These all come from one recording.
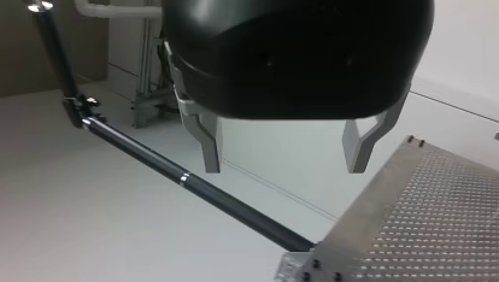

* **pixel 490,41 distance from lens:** 1.37 m
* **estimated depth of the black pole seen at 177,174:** 0.63 m
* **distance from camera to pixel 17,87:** 2.16 m
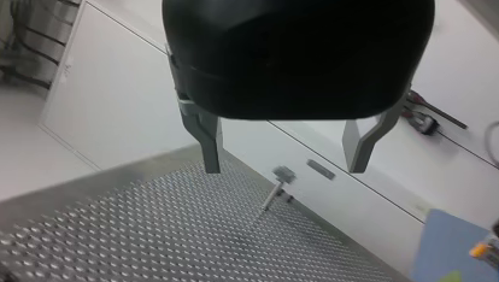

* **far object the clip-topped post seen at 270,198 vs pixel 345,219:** pixel 345,219
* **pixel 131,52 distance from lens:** 1.64 m
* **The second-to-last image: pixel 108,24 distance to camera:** 2.54 m
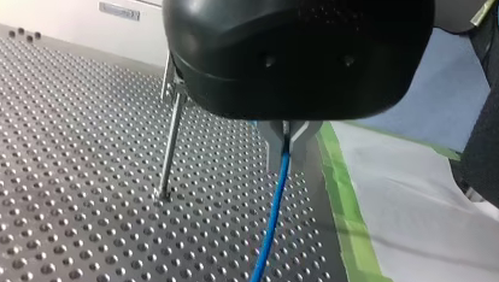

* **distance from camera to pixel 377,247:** 0.41 m
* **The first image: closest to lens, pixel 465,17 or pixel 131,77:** pixel 465,17
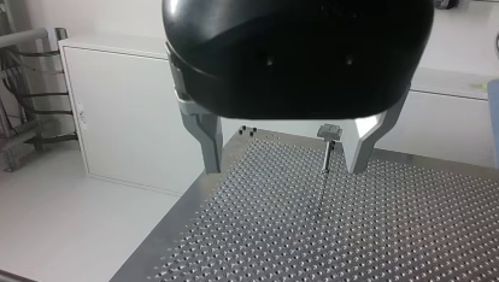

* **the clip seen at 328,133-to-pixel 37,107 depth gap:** 1.39 m
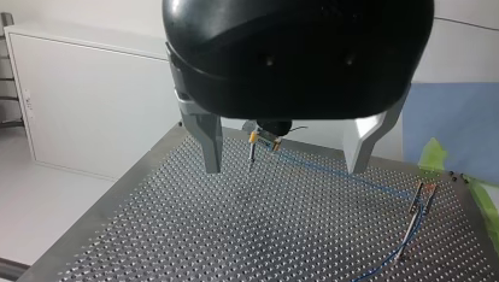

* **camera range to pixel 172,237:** 0.66 m
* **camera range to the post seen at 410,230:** 0.65 m
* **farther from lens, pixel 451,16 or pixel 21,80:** pixel 21,80
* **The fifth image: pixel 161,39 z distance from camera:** 1.76 m
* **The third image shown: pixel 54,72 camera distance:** 0.57 m
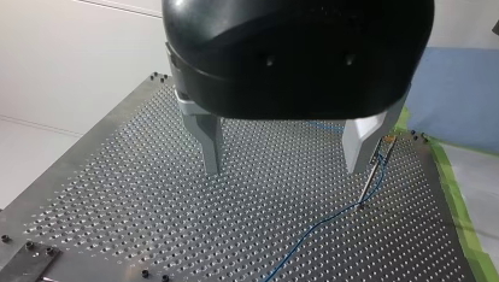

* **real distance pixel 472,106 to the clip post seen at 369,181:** 0.76 m
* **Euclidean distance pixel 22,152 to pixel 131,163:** 1.32 m
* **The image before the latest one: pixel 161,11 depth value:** 1.71 m
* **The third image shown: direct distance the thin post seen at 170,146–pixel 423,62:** 0.91 m
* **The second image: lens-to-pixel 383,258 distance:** 1.36 m
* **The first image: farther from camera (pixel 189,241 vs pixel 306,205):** pixel 306,205
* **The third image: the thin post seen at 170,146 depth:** 0.36 m
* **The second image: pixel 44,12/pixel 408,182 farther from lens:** pixel 44,12
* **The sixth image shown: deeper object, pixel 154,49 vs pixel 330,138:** pixel 154,49
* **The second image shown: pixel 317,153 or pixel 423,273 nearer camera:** pixel 423,273
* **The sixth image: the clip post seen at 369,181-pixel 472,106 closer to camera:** the clip post seen at 369,181
